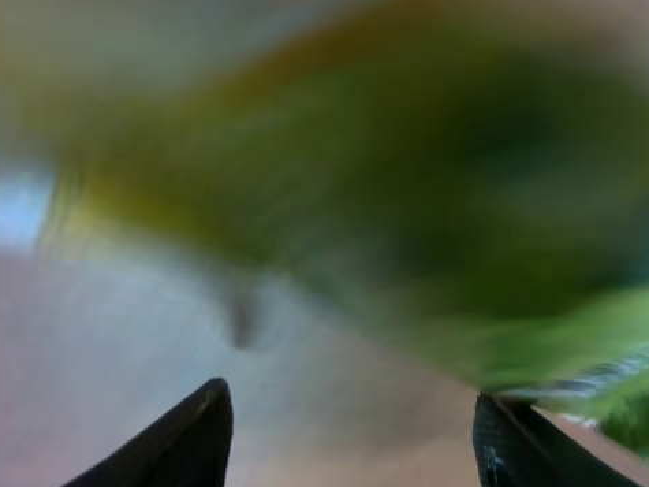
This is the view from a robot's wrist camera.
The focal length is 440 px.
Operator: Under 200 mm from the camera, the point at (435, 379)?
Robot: Yep.
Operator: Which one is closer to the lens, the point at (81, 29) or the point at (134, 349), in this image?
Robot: The point at (81, 29).
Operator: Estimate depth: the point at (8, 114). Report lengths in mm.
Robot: About 78 mm.
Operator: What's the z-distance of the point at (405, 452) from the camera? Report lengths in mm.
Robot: About 131 mm.
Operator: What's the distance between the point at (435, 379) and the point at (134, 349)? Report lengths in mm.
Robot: About 75 mm.
